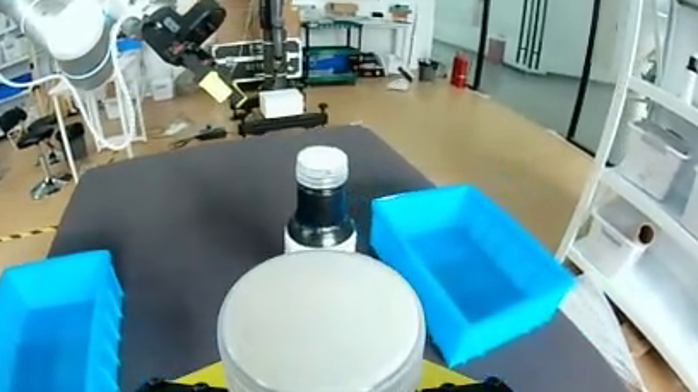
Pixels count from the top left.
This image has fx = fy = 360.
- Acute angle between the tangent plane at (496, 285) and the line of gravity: 87 deg
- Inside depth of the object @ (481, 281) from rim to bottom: 68 mm
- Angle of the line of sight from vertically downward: 58 deg
